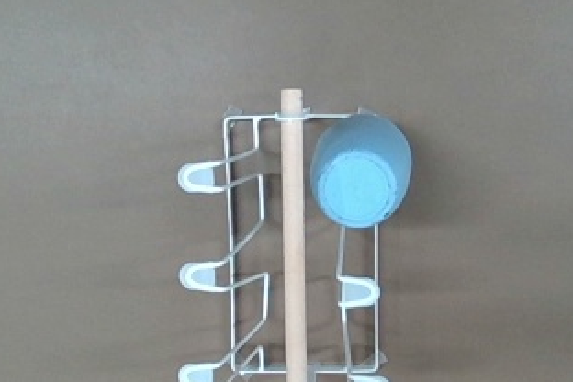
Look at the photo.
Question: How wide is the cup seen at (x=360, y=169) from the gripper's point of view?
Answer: Approx. 0.070 metres.

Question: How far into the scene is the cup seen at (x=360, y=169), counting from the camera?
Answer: Approx. 0.464 metres.

